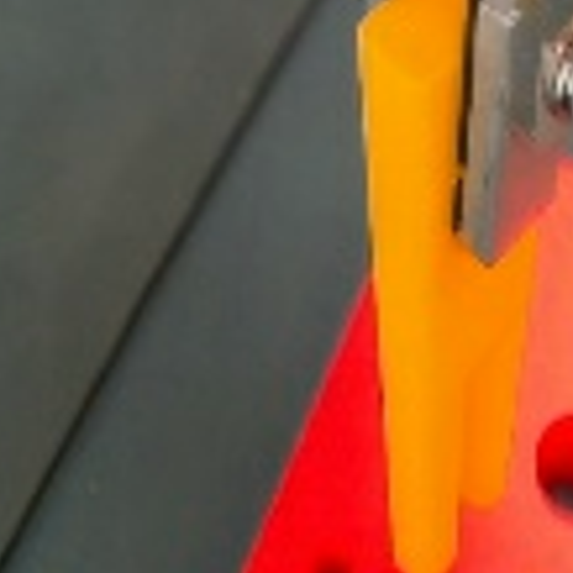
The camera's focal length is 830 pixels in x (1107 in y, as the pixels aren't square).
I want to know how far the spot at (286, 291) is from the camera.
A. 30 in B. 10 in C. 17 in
C. 17 in
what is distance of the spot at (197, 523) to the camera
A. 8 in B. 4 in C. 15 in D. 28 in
C. 15 in
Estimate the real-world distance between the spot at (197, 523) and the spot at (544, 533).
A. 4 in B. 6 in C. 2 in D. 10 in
B. 6 in
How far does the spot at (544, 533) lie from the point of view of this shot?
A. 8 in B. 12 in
B. 12 in
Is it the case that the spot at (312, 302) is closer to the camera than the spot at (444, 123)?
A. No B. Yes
A. No
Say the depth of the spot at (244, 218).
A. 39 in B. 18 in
B. 18 in
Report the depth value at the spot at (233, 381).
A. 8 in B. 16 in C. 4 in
B. 16 in
